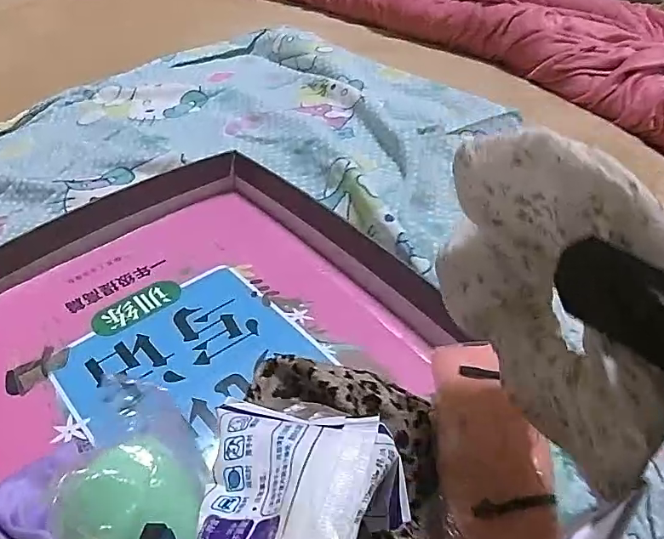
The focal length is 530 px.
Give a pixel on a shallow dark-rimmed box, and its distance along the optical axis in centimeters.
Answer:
(315, 205), 29.5 centimeters

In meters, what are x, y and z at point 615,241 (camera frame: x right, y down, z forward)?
(0.061, -0.010, 0.102)

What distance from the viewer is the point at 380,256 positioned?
27.3 cm

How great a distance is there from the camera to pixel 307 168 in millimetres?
371

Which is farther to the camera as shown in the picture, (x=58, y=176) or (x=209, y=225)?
(x=58, y=176)

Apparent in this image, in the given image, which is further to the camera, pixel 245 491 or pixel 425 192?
pixel 425 192

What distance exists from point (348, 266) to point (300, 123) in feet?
0.53

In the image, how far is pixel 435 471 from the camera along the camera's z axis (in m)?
0.17

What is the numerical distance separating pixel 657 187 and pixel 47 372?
1.822 feet

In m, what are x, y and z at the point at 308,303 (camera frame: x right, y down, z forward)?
(-0.012, 0.018, 0.273)

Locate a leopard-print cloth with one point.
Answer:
[349, 396]

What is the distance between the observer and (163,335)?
0.800 feet

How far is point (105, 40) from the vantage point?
0.61 meters

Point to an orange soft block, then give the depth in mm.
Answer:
(494, 456), 164 mm

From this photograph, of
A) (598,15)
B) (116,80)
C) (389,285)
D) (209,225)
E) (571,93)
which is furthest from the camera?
(598,15)

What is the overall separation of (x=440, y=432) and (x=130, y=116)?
38.3 cm

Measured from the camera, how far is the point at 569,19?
62.6cm

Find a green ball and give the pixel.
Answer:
(119, 498)

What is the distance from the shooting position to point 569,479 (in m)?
0.18

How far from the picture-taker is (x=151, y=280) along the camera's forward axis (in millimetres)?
271

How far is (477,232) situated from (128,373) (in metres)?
0.17
